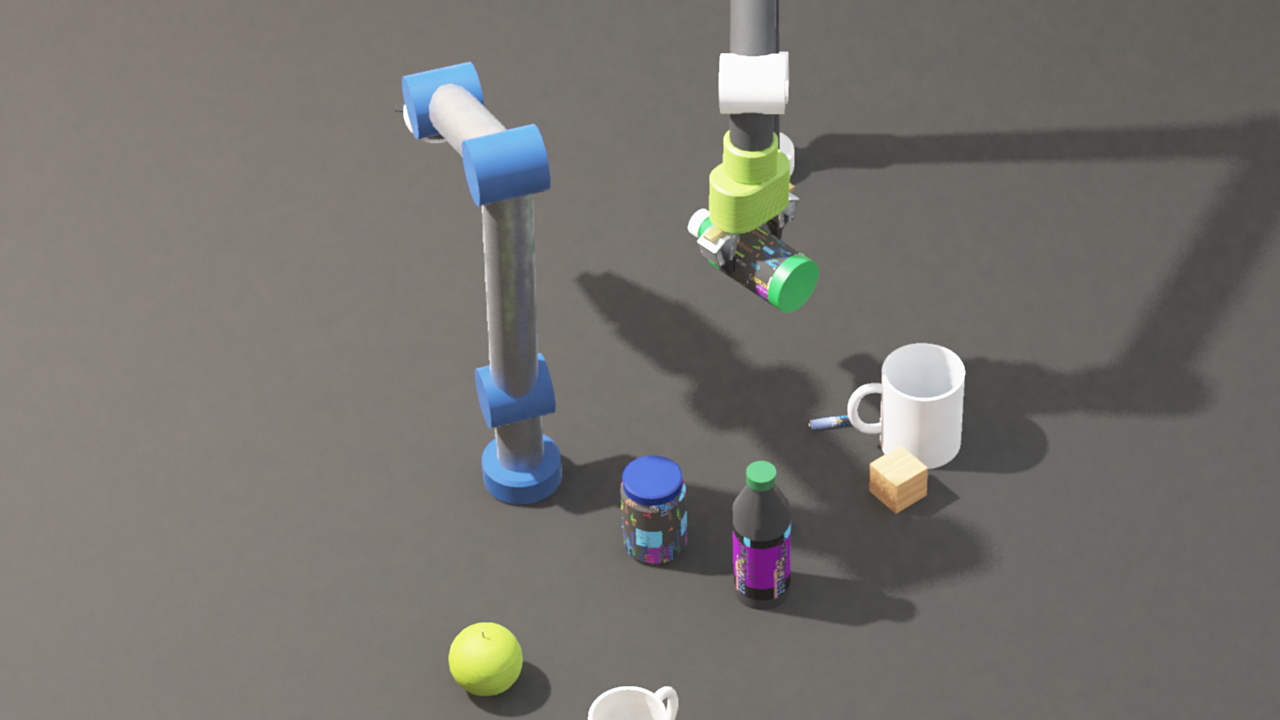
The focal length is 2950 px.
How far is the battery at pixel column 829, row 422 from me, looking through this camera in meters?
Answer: 3.26 meters
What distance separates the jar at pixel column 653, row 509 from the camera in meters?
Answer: 3.07 meters
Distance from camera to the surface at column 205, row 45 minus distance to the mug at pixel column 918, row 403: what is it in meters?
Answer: 0.66 meters
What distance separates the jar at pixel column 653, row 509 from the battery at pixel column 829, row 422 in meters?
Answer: 0.29 meters
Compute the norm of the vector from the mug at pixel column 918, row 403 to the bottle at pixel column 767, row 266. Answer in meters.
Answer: 0.22 meters
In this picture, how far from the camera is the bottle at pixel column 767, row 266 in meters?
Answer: 3.11 meters
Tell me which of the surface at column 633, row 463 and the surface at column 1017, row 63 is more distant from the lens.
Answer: The surface at column 1017, row 63
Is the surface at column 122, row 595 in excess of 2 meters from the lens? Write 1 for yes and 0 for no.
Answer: 1
